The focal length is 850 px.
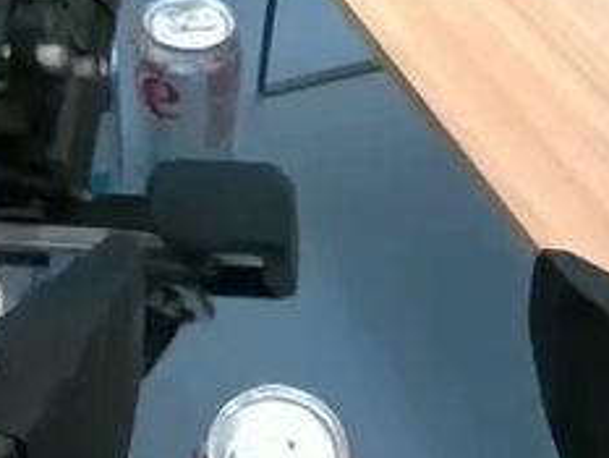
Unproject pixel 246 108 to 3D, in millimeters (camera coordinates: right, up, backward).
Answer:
(-45, 93, -643)

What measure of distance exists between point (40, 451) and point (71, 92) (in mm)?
176

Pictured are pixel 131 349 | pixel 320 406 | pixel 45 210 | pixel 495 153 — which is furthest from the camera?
pixel 495 153

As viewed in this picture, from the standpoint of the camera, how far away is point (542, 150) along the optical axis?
42.7cm

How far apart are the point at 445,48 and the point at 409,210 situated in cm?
14.8

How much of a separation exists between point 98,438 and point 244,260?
0.164m

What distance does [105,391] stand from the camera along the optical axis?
8.2 cm

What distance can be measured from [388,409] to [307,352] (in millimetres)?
57

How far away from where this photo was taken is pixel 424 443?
479 millimetres

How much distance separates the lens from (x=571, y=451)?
0.097 meters

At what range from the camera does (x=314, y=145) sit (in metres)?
0.625

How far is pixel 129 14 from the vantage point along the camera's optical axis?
703 millimetres

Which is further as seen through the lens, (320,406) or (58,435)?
(320,406)

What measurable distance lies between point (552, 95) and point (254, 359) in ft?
0.732

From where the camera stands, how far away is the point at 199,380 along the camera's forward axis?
0.485m

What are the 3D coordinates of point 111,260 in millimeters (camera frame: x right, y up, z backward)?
(-22, -3, -98)

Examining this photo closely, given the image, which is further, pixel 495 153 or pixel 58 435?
pixel 495 153

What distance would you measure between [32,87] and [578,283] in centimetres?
16.1

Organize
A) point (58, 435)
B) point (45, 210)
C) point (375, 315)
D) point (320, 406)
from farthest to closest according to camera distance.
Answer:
point (375, 315) > point (320, 406) > point (45, 210) > point (58, 435)

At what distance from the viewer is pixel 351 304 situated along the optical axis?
1.749 ft

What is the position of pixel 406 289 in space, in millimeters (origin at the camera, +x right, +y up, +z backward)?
(64, -37, -546)

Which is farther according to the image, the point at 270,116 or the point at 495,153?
the point at 270,116

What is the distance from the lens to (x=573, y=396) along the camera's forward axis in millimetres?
96
